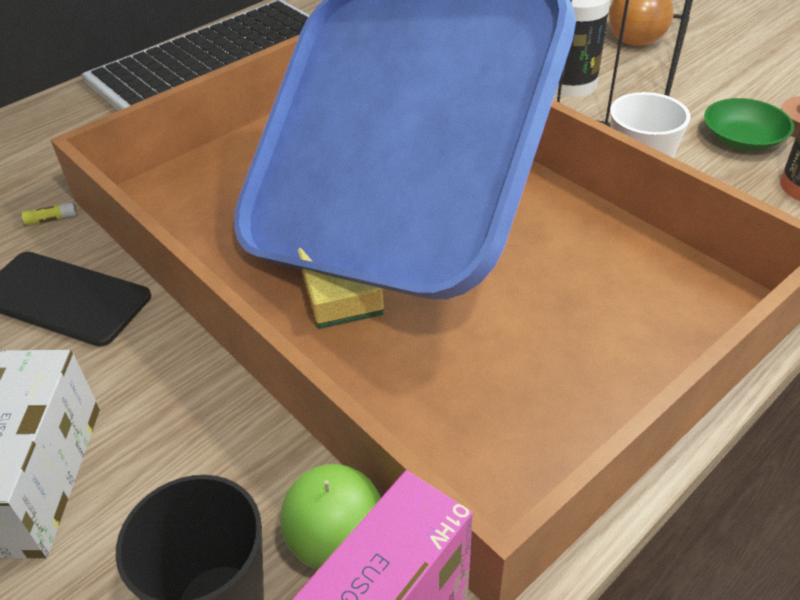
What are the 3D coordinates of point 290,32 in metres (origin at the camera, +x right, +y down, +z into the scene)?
(-0.143, -0.350, 1.055)

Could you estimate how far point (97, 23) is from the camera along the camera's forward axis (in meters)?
1.01

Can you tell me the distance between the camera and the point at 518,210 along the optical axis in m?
0.80

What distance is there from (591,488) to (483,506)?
9.0 cm

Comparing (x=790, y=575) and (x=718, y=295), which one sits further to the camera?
(x=790, y=575)

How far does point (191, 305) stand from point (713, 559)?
106.8 cm

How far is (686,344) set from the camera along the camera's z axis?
2.190 feet

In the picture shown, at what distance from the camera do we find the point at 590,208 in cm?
79.8

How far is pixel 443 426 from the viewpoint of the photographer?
0.62 m

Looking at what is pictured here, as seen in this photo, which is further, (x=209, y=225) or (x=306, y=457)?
(x=209, y=225)

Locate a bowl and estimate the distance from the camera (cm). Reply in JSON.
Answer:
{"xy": [748, 123], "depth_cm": 89.4}

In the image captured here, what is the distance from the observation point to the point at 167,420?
24.90 inches

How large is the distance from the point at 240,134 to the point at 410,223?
13.43 inches

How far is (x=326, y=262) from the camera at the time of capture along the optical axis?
69.7cm

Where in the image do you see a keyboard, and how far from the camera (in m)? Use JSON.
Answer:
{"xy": [194, 54], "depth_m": 1.021}

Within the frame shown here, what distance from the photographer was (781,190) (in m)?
0.81

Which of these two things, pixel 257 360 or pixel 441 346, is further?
pixel 441 346

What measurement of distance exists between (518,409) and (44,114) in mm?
688

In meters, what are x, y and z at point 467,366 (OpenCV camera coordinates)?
(0.055, 0.054, 0.658)
